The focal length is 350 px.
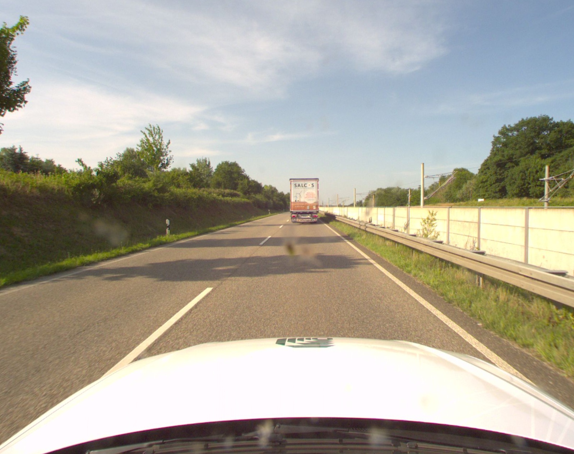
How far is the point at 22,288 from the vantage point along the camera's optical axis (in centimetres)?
696

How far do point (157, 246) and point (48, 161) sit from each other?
72.8m

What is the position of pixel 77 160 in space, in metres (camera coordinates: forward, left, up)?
(18.41, 10.89, 3.43)

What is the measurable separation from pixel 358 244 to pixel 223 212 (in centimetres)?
3037

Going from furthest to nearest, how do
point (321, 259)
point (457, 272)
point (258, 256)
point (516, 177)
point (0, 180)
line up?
point (516, 177), point (0, 180), point (258, 256), point (321, 259), point (457, 272)

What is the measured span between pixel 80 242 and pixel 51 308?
32.0ft

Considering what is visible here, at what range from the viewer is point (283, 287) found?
6.61 metres

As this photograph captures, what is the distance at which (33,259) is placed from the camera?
1132cm

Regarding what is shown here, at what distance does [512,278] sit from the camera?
4.84m

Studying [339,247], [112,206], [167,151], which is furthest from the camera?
[167,151]

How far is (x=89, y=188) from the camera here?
1838 centimetres

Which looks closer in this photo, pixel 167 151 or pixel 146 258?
pixel 146 258

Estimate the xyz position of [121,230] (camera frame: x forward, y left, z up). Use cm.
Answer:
(1779, 825, -14)

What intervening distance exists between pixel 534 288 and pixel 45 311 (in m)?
6.85

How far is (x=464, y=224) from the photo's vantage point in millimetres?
25288

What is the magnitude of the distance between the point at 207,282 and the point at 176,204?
80.8ft

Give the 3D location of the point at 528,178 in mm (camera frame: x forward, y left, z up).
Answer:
(72837, -52410, 10376)

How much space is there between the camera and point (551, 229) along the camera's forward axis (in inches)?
640

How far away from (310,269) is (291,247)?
15.7ft

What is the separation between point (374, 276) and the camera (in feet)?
25.0

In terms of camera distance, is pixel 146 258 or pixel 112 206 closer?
pixel 146 258

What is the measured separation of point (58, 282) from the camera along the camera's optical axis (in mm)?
7517

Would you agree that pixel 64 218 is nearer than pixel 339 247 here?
No
